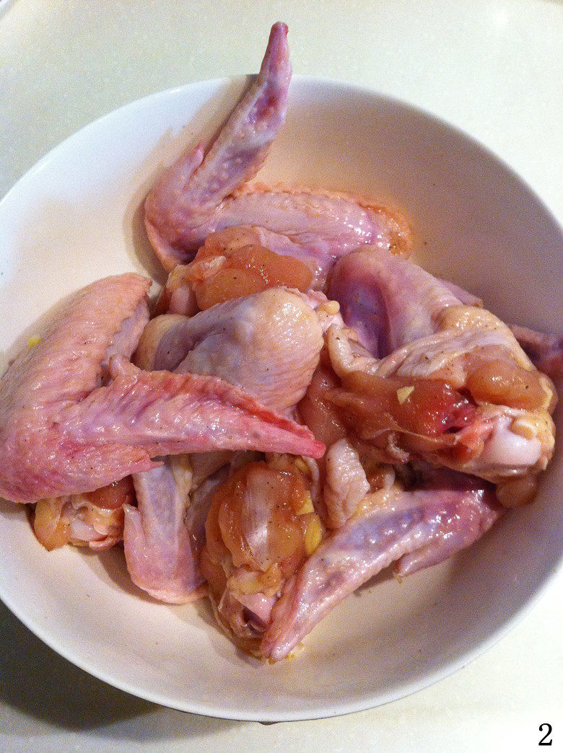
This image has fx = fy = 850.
How wide must the gripper open to fit around the marinated chicken piece at 255,204? Reply in plain English.
Answer:
About 9.7 centimetres, judging by the image.
distance camera the marinated chicken piece at 255,204
Reply in plain English.
Answer:
Somewhere near 34.0 centimetres.
